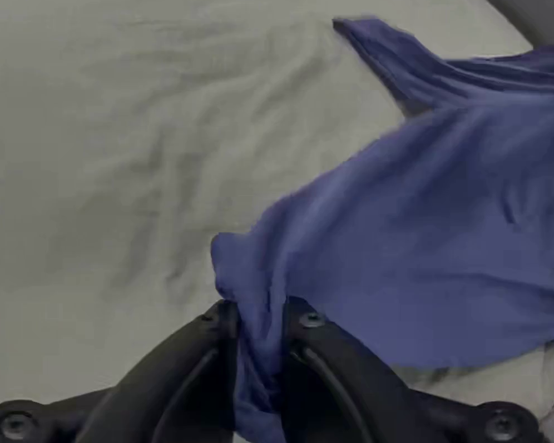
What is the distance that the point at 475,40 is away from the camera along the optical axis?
23.03 inches

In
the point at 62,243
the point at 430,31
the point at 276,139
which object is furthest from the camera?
the point at 430,31

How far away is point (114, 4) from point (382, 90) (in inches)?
15.87

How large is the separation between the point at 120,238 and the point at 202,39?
26.8 cm

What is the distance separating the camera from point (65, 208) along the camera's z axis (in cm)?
22.1

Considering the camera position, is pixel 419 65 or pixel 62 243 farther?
pixel 419 65

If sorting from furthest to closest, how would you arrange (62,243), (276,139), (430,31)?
1. (430,31)
2. (276,139)
3. (62,243)

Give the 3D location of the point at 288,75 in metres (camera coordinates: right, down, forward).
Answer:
(0.015, -0.170, 0.344)

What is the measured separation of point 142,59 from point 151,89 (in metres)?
0.054

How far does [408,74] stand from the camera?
0.397 m

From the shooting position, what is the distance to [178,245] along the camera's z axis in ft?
0.780

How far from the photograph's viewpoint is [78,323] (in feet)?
0.638

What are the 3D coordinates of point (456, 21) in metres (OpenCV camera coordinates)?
(0.473, -0.480, 0.610)

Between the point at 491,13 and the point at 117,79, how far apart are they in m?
1.226

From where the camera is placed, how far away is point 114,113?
267 millimetres

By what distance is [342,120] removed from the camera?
33.5cm

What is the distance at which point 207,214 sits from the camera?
9.93 inches

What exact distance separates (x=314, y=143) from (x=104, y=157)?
0.664 feet

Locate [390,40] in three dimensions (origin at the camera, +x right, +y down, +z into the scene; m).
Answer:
(0.181, -0.268, 0.410)

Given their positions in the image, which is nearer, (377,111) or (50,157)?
(50,157)

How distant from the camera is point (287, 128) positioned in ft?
1.016

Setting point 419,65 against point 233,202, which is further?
point 419,65

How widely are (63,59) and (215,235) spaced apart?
0.279 meters
